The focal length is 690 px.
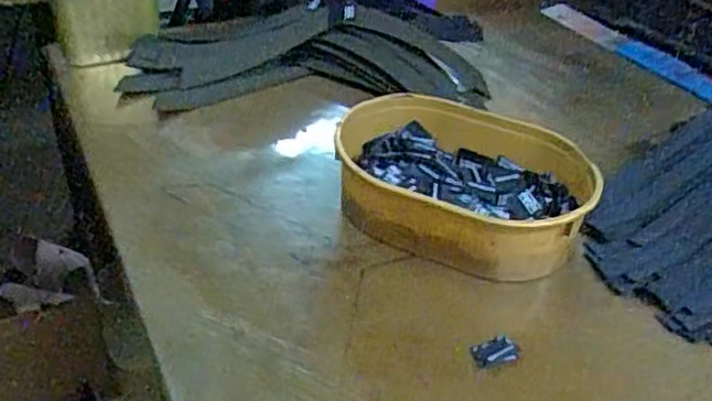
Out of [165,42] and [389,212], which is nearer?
[389,212]

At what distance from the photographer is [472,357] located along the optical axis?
41.5cm

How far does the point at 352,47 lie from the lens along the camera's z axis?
2.191 feet

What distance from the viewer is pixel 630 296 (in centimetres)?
45.7

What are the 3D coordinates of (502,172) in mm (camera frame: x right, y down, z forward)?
(112, -22, 528)

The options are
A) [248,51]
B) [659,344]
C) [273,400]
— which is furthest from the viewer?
[248,51]

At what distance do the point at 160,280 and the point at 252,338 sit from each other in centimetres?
8.7

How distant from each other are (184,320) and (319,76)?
31.3 cm

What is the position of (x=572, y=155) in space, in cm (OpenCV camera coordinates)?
(15.7, -3.2, 50.1)

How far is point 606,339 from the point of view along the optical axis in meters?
0.433

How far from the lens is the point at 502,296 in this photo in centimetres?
45.9

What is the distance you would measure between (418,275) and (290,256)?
0.091m

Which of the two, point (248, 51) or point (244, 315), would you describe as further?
point (248, 51)

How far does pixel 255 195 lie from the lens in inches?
21.41

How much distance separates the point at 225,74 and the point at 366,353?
332 mm

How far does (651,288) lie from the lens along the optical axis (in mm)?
457

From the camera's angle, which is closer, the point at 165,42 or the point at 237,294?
the point at 237,294

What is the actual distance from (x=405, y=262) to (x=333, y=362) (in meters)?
0.099

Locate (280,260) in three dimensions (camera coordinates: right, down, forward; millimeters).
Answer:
(-53, 42, 481)

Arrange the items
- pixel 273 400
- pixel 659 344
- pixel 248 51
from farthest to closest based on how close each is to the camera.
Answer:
pixel 248 51 > pixel 659 344 > pixel 273 400

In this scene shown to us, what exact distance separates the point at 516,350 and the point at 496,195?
131 mm

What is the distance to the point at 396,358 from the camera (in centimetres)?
41.9

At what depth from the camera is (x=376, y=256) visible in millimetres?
488
